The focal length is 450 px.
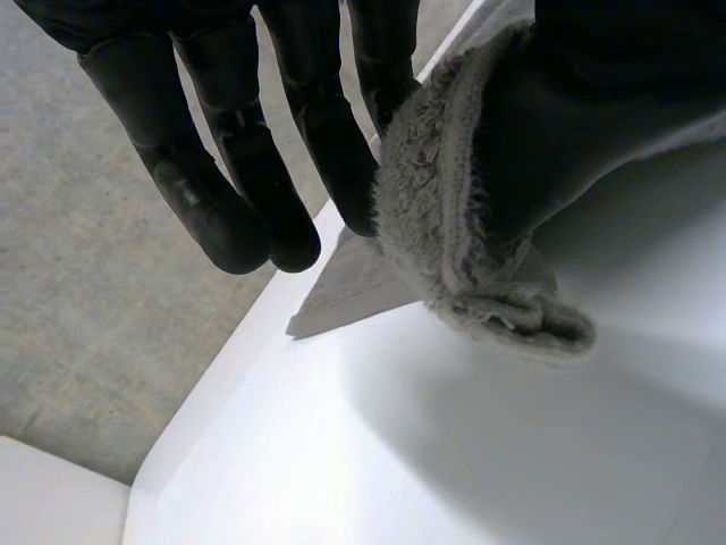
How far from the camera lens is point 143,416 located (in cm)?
57.5

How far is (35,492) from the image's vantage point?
45.9cm

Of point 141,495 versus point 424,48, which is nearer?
point 141,495

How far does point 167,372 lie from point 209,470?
0.231 m

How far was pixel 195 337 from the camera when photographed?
58.8cm

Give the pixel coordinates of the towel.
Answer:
(454,227)

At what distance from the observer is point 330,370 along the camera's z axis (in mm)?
333

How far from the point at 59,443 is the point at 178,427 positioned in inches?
5.95

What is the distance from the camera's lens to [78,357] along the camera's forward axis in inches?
21.22

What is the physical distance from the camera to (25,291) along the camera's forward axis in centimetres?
50.9

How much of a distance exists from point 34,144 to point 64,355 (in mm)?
247

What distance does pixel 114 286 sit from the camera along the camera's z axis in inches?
21.40

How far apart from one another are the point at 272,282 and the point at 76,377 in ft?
0.865

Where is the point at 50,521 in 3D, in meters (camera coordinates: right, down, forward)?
(-0.310, 0.242, 0.436)

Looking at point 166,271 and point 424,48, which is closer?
point 166,271

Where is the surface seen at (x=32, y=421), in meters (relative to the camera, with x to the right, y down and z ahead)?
(-0.398, 0.175, 0.529)

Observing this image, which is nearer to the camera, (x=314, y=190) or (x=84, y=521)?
(x=84, y=521)

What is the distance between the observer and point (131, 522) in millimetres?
471
